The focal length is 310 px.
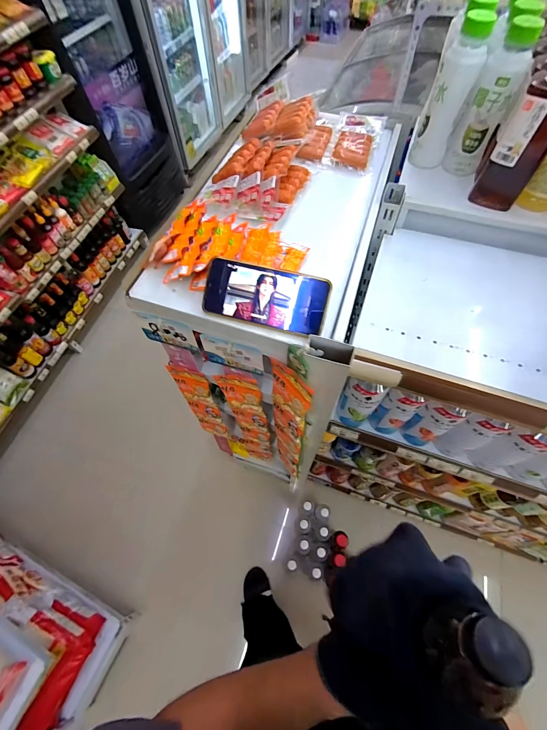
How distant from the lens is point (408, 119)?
25.37 inches

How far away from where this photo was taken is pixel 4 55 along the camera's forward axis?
1.184 metres

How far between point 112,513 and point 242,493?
1.267m

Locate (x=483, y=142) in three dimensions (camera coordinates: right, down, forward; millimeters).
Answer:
(352, -372, 520)

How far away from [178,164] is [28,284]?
1.525 m

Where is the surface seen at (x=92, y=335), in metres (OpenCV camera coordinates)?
(-1.095, -0.179, 1.884)

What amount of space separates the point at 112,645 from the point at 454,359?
1.399 meters

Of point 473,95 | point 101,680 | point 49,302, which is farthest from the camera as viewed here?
point 49,302

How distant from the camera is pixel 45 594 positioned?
106.7 cm

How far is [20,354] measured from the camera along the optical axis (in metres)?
1.495

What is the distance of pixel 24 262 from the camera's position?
1.426 meters

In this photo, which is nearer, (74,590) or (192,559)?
(74,590)

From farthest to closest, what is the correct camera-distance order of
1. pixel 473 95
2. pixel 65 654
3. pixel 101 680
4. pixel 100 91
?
pixel 100 91, pixel 101 680, pixel 65 654, pixel 473 95

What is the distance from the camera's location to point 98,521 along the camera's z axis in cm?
206.9

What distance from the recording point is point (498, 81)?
0.449 meters

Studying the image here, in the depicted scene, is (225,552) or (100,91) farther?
(100,91)

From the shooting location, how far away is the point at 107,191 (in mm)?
1787

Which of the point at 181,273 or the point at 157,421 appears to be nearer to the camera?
the point at 181,273

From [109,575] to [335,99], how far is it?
2.556 metres

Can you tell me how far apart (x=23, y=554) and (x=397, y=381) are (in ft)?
4.997

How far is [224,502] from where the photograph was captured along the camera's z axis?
1414mm

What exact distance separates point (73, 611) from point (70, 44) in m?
2.652

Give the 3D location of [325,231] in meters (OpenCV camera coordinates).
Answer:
(0.088, -0.224, 0.522)
